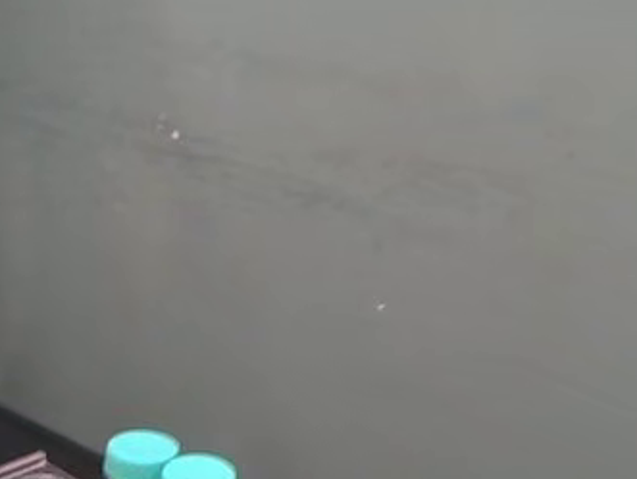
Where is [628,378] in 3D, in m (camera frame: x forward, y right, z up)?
(0.704, 0.301, -0.134)

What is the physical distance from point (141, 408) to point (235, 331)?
21.9cm

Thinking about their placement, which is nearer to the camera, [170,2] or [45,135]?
[170,2]

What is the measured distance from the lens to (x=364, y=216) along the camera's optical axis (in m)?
0.84

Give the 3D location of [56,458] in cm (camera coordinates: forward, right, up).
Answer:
(57.2, -19.6, -16.6)

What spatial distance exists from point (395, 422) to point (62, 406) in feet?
1.87

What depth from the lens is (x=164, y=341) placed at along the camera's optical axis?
102.4 centimetres

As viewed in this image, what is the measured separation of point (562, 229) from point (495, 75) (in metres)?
0.16

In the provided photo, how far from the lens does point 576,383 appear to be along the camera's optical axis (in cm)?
73.2

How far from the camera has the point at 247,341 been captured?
95.0cm

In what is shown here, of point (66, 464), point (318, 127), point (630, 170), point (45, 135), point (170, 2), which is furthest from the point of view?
point (45, 135)

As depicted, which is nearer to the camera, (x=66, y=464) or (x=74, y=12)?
(x=66, y=464)

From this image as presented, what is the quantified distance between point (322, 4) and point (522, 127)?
0.26 m

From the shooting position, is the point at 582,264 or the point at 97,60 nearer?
the point at 582,264

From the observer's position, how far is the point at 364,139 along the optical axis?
0.83 m

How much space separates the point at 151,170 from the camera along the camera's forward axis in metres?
0.99

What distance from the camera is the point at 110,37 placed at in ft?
3.27

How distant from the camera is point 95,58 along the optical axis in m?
1.01

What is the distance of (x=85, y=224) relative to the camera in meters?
1.07

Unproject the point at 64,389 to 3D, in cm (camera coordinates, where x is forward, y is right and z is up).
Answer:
(115.1, -37.9, -22.7)

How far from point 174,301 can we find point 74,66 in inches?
13.00

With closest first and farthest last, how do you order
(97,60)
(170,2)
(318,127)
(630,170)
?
(630,170)
(318,127)
(170,2)
(97,60)

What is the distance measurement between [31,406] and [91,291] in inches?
10.17
